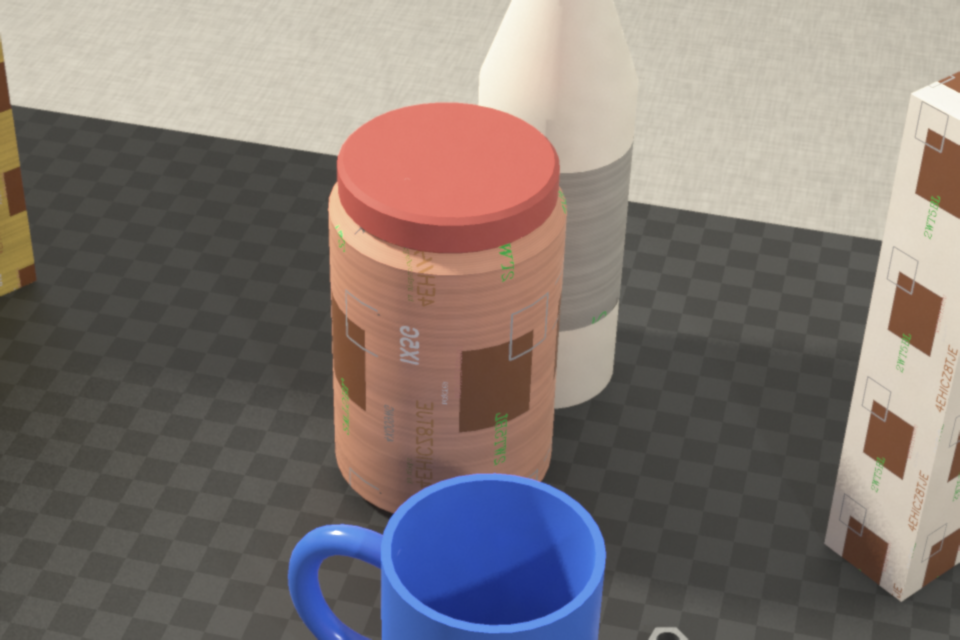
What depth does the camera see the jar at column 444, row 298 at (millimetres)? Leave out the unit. 640
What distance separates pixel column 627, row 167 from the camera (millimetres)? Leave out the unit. 716
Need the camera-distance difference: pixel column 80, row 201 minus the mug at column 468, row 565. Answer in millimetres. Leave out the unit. 249
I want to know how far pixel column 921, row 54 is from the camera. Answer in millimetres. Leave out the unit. 2820
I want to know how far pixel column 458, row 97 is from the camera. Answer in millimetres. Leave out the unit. 2686
